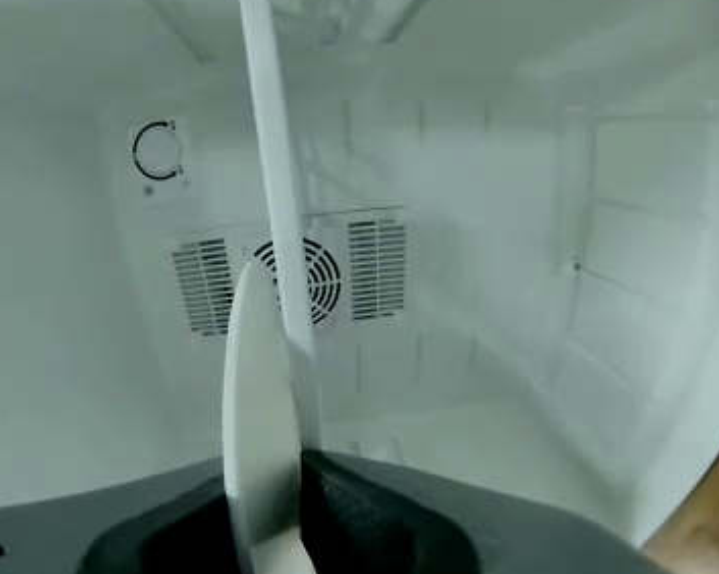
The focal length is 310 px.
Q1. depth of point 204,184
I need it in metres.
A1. approx. 0.246 m

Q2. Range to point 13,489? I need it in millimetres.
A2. approx. 121 mm

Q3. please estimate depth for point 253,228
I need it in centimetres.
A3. approx. 26.6 cm

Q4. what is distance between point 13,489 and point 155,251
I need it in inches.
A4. approx. 10.5 in

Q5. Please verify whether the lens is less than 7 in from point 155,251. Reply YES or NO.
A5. NO

